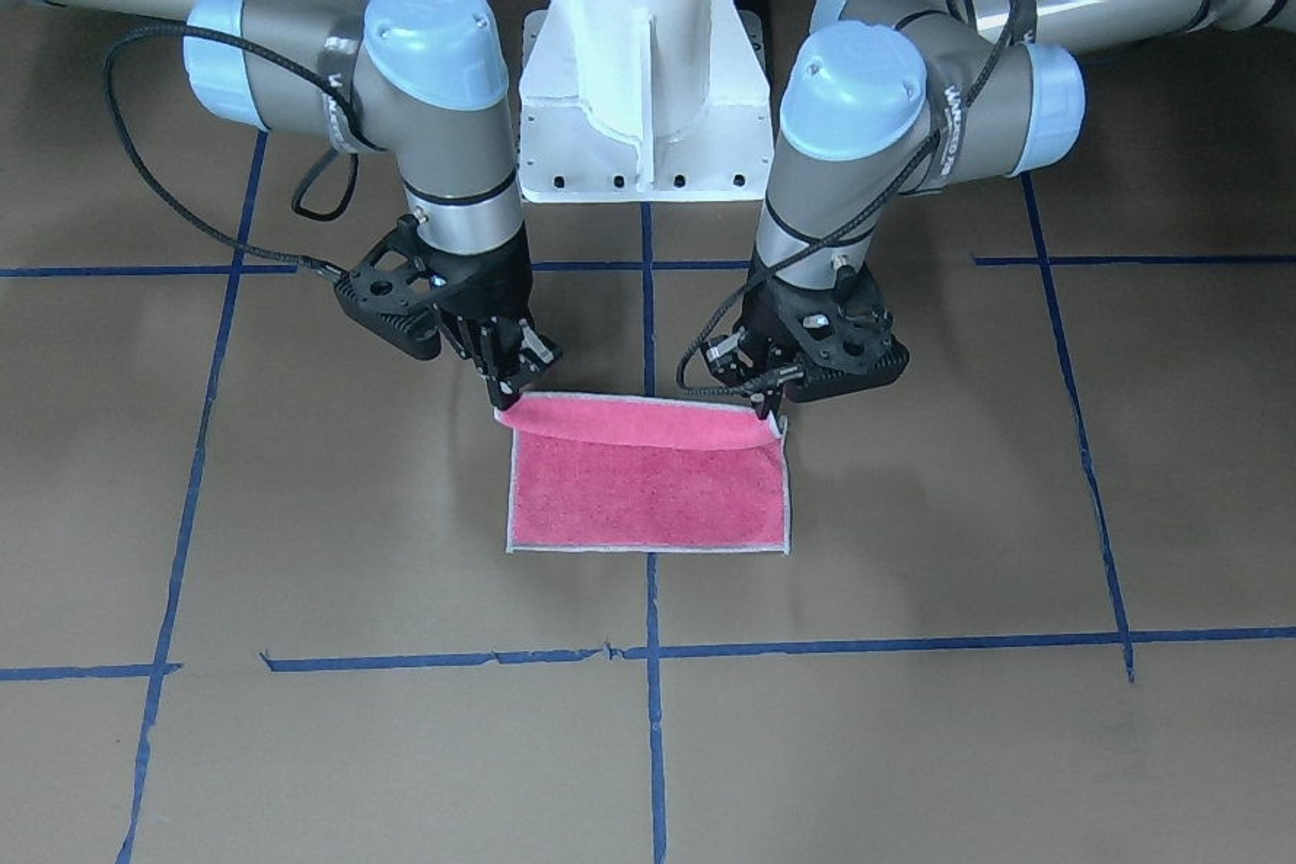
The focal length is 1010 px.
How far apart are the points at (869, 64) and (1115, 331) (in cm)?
53.3
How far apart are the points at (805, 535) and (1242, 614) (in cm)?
38.4
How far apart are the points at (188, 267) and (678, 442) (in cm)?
51.7
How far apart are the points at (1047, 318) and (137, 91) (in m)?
0.971
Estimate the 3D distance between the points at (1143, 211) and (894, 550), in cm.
48.9
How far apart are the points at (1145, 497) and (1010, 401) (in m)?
0.150
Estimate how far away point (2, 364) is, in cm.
91.7
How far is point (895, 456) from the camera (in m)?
0.919
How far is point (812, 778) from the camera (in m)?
0.793
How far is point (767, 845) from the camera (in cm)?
77.8
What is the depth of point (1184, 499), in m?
0.916
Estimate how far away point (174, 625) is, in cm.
82.2
